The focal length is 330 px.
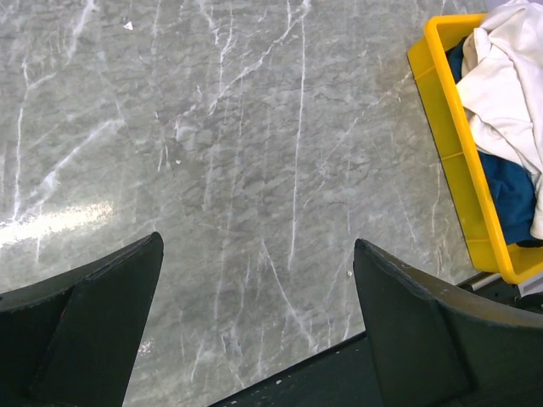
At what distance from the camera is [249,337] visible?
14.22 inches

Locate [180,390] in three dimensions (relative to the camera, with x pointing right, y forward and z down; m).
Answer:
(-0.090, 0.331, 0.186)

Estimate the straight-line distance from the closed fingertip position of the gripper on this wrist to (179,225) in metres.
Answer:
0.22

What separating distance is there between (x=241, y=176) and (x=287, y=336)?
18.9 cm

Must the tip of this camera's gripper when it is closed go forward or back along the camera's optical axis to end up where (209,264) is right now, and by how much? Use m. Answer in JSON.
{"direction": "forward", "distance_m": 0.207}

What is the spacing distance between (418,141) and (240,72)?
27.3 cm

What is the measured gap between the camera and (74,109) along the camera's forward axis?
330 millimetres

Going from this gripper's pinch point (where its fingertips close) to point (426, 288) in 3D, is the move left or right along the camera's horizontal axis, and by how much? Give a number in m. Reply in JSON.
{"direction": "right", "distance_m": 0.049}

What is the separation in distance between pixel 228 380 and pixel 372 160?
1.051ft

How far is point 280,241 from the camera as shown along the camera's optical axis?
1.272 feet

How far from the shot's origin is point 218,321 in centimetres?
35.2

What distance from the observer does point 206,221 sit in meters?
0.36

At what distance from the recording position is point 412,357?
3.40 inches

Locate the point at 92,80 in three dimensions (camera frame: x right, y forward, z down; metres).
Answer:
(-0.183, 0.340, -0.130)

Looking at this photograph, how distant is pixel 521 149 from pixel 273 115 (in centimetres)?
32.6

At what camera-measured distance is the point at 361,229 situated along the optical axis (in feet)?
1.40

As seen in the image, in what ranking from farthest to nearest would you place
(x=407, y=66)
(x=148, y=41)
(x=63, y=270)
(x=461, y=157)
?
1. (x=407, y=66)
2. (x=461, y=157)
3. (x=148, y=41)
4. (x=63, y=270)

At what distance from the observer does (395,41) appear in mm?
491

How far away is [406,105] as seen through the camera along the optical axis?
0.48 m

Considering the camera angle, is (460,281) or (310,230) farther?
(460,281)

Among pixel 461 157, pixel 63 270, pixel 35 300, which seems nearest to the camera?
pixel 35 300

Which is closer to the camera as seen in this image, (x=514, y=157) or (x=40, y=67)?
(x=40, y=67)

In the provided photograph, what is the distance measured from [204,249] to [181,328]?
8.3cm

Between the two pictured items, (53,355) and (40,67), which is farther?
(40,67)

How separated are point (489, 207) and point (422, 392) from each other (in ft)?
1.39

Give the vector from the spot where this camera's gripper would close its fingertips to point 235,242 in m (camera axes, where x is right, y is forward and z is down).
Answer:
(-0.033, 0.220, 0.023)

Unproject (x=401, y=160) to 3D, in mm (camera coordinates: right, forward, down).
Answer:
(184, 465, -63)
